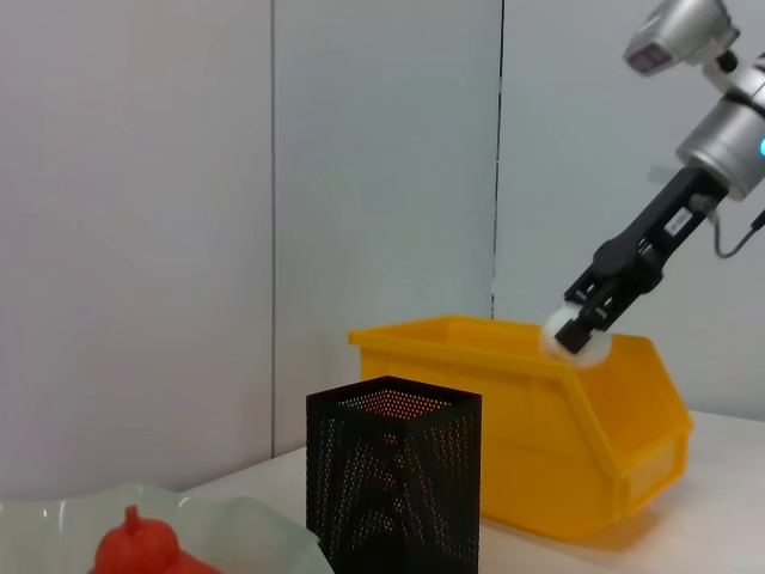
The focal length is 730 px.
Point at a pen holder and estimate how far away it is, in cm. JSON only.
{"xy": [395, 443], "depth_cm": 36.9}
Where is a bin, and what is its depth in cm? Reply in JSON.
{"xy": [582, 445], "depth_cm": 45.0}
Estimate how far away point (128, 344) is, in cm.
52.0
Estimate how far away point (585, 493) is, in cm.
45.5
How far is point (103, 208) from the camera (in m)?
0.497
